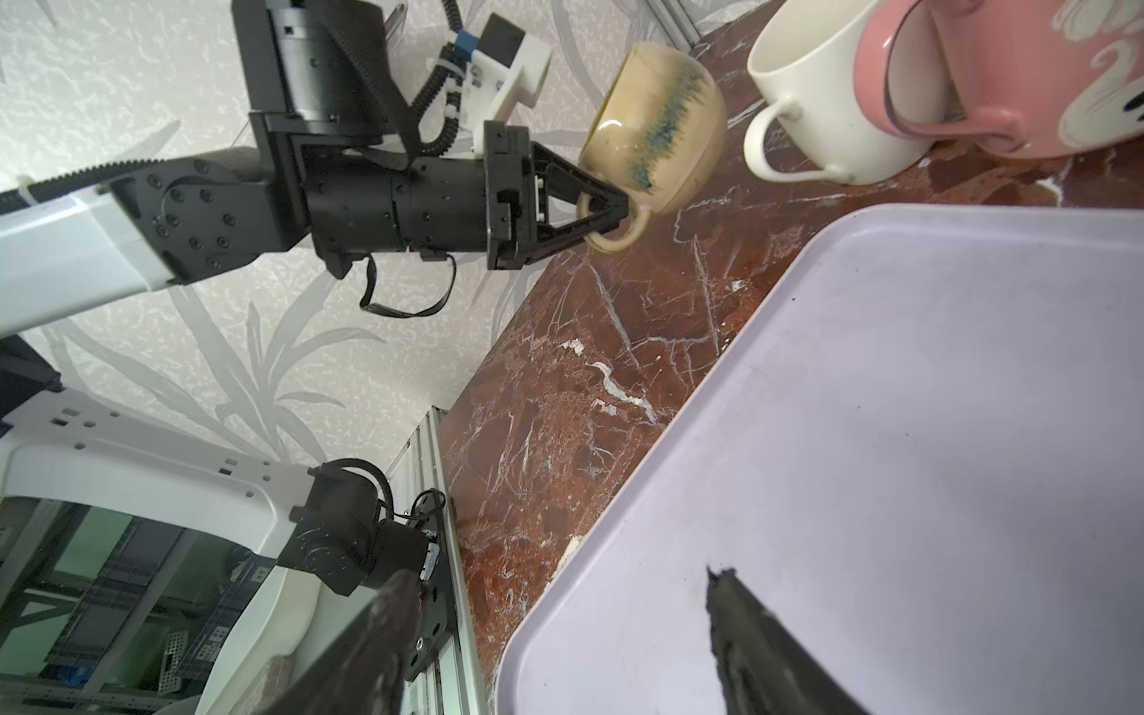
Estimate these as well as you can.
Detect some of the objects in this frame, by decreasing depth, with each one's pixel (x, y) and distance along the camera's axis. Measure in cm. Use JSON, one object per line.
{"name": "white mug", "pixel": [802, 62], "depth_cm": 20.8}
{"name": "light purple tray", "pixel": [922, 451], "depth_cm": 17.4}

